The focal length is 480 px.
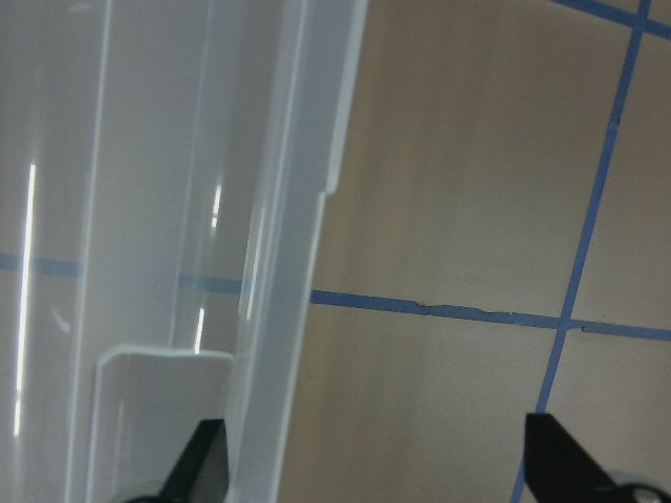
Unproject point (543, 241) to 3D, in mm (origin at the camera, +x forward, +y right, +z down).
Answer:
(383, 160, -5)

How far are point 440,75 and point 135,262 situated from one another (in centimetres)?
24.0

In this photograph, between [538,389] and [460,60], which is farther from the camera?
[538,389]

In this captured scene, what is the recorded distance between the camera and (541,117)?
0.360m

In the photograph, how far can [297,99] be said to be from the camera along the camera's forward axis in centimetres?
31.6

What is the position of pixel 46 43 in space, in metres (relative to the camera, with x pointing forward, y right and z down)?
(0.276, -0.169, -0.117)

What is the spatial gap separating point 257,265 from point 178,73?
0.131m

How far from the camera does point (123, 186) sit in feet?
0.990

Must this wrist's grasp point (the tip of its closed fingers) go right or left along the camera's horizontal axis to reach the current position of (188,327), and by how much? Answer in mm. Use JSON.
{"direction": "left", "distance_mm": 115}

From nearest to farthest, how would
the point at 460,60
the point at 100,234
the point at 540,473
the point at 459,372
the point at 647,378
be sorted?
1. the point at 540,473
2. the point at 100,234
3. the point at 460,60
4. the point at 459,372
5. the point at 647,378

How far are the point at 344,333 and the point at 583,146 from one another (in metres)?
0.233

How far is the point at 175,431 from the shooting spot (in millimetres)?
344

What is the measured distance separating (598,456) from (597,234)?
0.700 ft

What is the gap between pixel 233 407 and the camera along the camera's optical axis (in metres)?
0.350

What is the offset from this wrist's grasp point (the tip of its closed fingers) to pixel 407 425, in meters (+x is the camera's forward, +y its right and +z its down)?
(0.230, 0.042, 0.083)

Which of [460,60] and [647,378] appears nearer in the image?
[460,60]

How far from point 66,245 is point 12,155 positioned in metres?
0.060

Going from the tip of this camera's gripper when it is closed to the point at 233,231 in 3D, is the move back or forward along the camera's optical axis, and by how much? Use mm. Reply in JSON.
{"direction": "forward", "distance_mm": 164}

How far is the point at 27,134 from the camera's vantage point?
283 mm

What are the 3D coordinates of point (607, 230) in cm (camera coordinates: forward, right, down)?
(39.6, 21.7, -1.5)

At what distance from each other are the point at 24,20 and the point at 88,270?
0.488ft

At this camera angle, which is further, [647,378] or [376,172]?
[647,378]

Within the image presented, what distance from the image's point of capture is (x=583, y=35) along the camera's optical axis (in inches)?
13.91

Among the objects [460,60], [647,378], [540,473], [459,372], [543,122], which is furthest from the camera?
[647,378]

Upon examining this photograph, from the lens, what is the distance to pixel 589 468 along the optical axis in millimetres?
112

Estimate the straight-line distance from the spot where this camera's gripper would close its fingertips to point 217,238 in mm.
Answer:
199

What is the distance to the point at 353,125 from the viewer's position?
1.076ft
